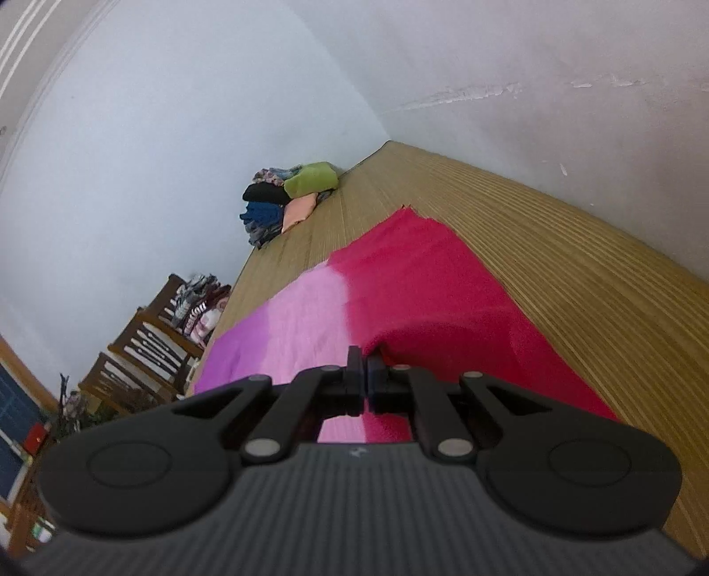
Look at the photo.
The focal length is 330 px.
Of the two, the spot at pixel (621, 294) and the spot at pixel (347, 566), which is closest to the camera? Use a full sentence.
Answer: Of the spot at pixel (621, 294) and the spot at pixel (347, 566), nearest the camera position is the spot at pixel (347, 566).
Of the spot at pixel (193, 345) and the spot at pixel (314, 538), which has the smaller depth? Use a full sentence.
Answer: When the spot at pixel (193, 345) and the spot at pixel (314, 538) are compared by distance to the camera, the closer is the spot at pixel (314, 538).
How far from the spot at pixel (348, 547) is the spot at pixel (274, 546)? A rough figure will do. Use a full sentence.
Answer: The estimated distance from the spot at pixel (348, 547) to the spot at pixel (274, 546) is 1cm.
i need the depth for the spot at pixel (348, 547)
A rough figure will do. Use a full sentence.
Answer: The spot at pixel (348, 547) sits 4cm from the camera.
